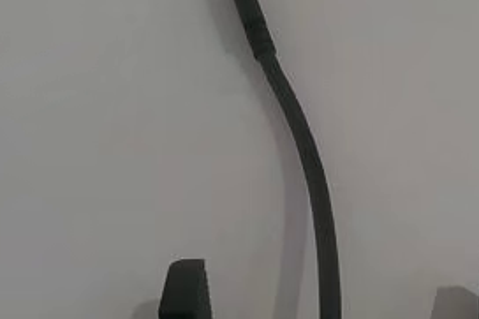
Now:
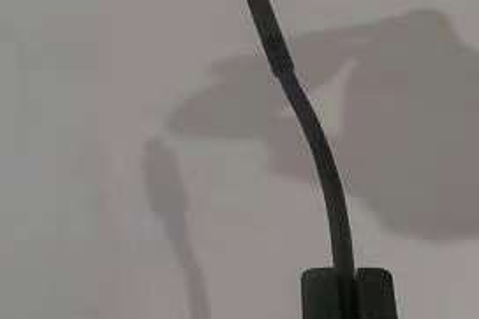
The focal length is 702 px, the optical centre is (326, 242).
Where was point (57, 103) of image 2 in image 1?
out of view
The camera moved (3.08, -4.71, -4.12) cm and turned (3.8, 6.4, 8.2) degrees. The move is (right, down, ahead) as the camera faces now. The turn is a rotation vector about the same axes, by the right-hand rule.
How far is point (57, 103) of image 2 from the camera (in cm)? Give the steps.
Match in image 1: out of view, so can't triangulate
Depth: about 28.0 cm
